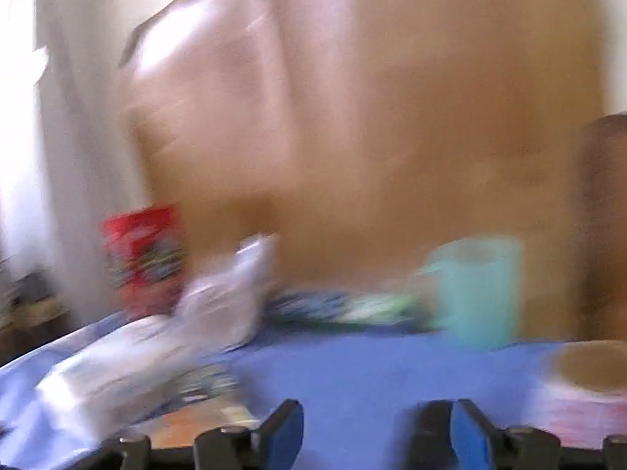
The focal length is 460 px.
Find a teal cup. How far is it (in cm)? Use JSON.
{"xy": [478, 271], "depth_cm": 42.7}
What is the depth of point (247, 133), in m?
0.611
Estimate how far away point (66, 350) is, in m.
0.573
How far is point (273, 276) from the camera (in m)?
0.671
